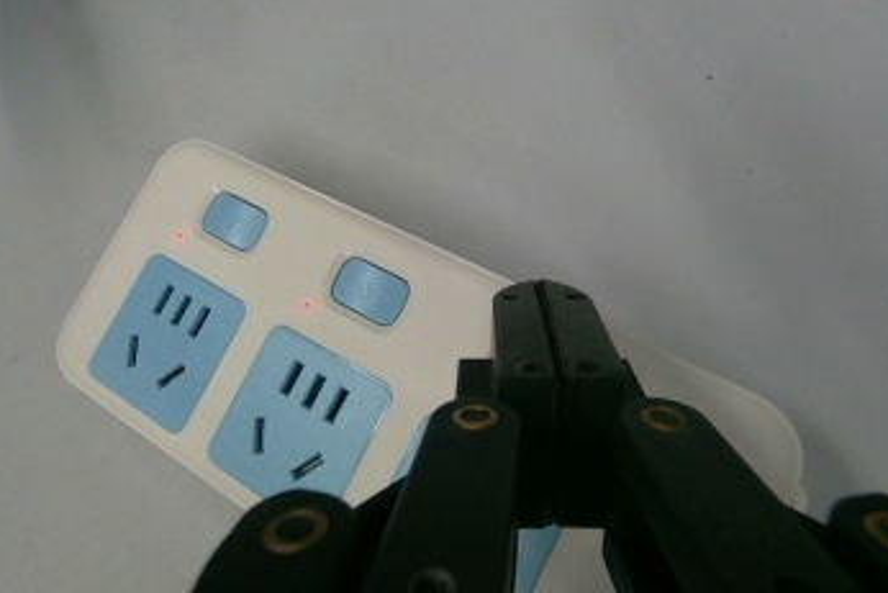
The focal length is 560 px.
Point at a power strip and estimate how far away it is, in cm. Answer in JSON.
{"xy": [273, 327], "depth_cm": 12.8}
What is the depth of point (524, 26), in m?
0.164
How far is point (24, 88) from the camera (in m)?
0.210
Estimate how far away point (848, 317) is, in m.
0.127
